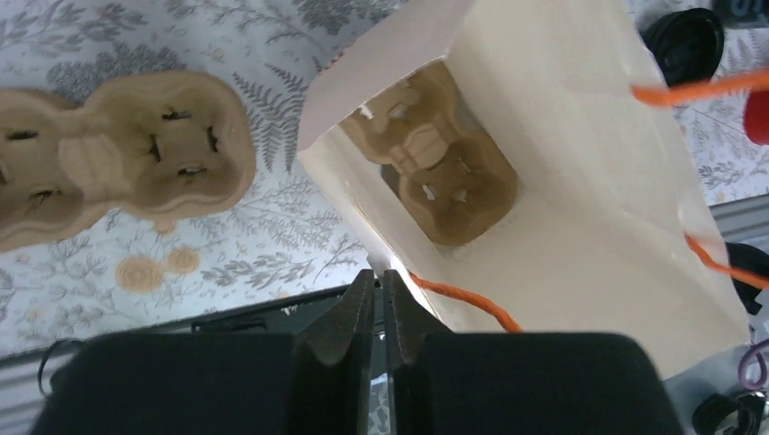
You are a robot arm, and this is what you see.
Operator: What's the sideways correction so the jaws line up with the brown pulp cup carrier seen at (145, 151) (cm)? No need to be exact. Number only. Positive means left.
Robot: 19
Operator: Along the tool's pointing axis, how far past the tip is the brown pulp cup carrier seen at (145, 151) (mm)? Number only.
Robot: 158
